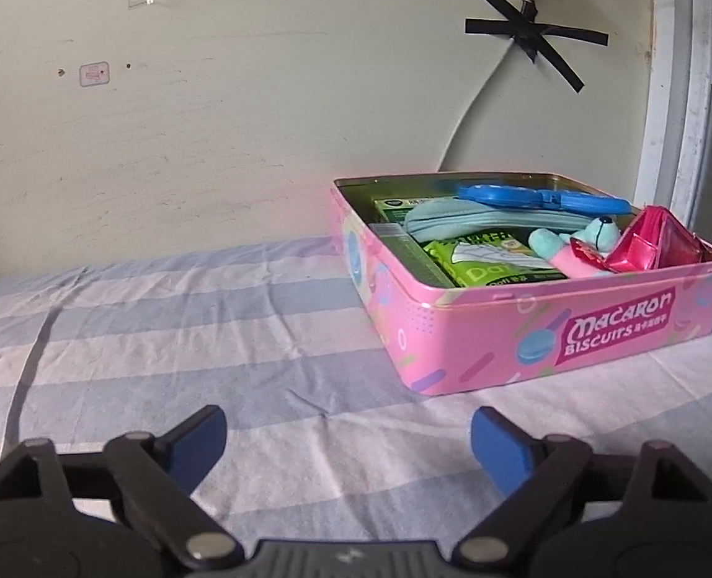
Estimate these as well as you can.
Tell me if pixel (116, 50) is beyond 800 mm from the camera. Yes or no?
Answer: no
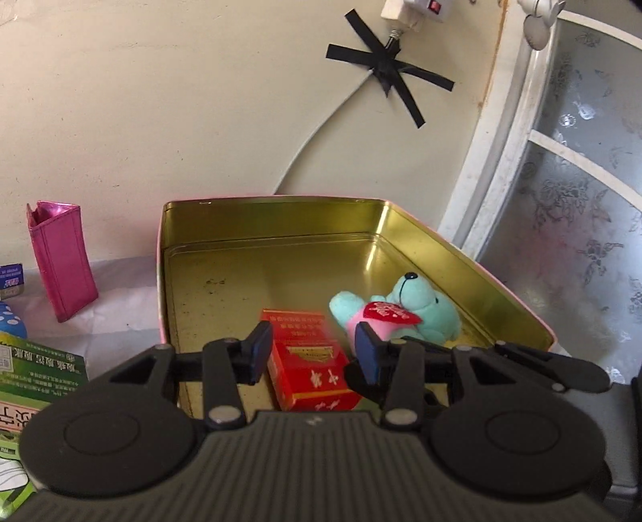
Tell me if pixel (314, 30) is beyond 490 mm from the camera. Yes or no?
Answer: no
